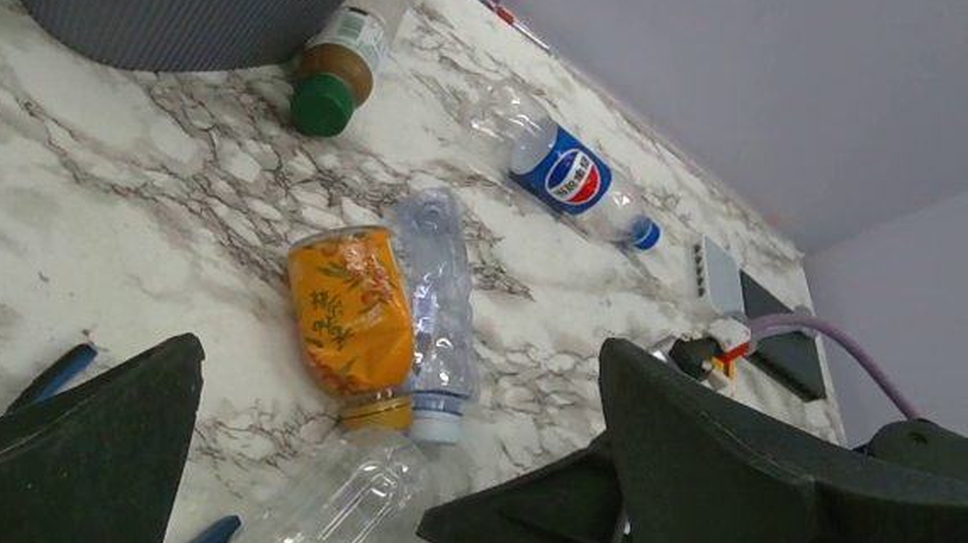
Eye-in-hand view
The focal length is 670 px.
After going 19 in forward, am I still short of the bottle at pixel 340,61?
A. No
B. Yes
A
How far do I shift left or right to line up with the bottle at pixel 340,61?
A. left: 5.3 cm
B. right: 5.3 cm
A
